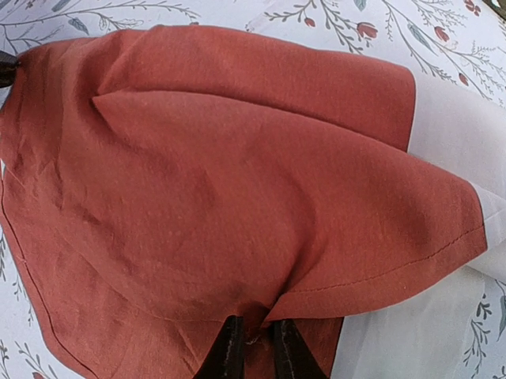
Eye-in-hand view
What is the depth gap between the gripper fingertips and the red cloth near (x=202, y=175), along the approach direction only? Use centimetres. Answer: The red cloth near (x=202, y=175): 2.3 cm.
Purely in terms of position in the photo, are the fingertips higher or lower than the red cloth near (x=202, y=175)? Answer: In the photo, the fingertips appear lower than the red cloth near (x=202, y=175).
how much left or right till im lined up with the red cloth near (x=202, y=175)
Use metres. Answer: 0.019 m to the left or so.
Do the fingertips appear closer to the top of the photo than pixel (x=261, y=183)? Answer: No.
